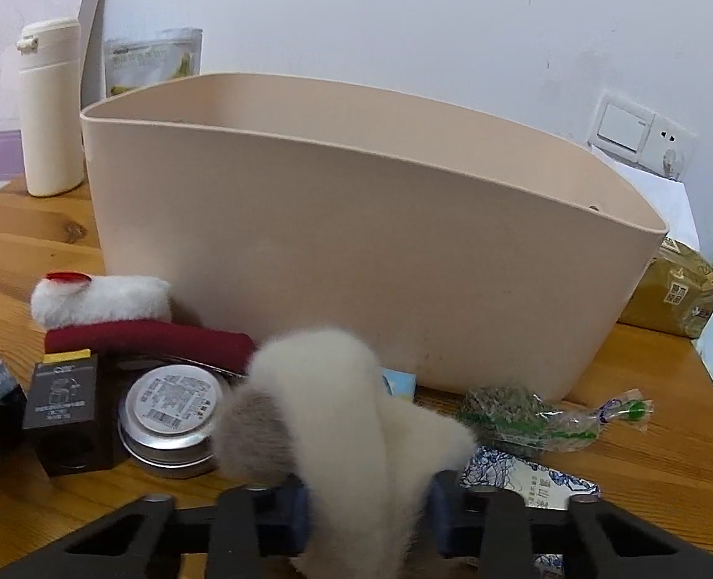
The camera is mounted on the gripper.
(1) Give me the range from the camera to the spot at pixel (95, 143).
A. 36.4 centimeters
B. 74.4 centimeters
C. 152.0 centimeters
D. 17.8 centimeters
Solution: D.
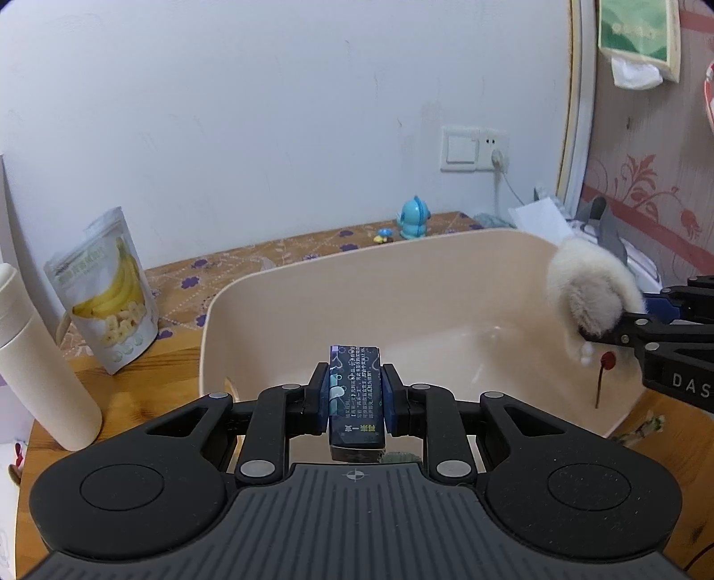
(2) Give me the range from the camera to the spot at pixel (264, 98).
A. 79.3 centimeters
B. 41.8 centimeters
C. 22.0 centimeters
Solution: B.
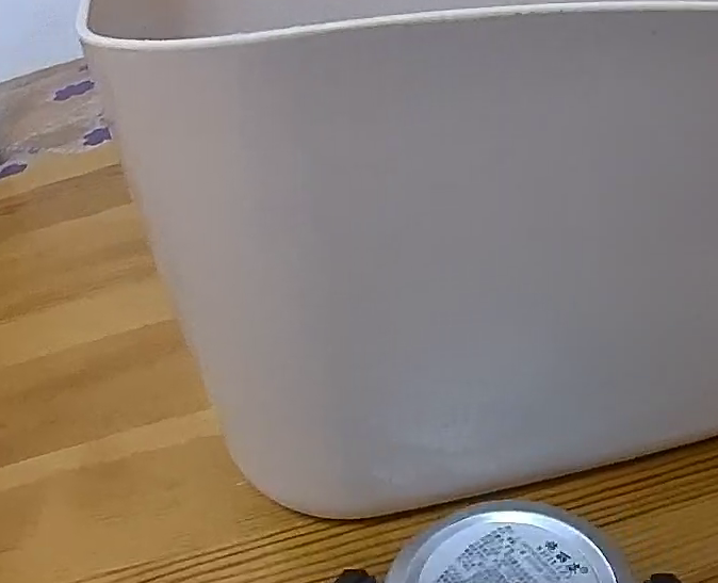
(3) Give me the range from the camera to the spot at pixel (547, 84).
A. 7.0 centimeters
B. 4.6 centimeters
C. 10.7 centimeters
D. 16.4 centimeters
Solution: C.
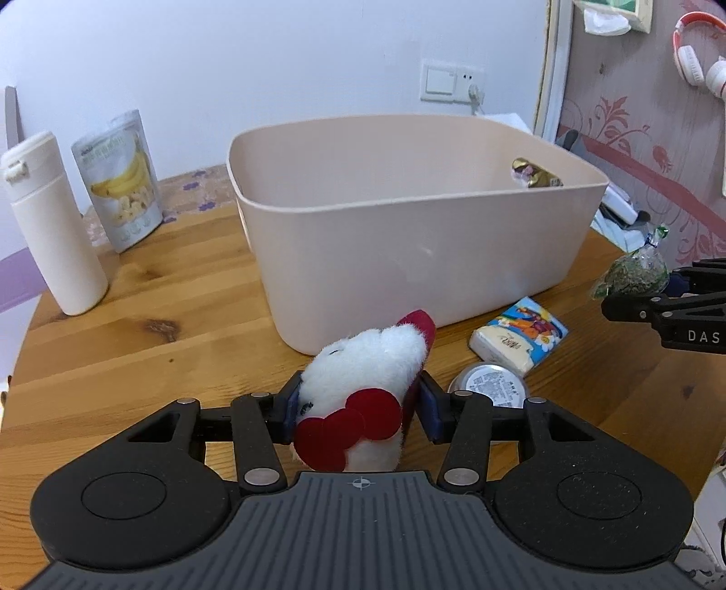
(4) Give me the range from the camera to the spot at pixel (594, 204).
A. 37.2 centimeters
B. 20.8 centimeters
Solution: B.
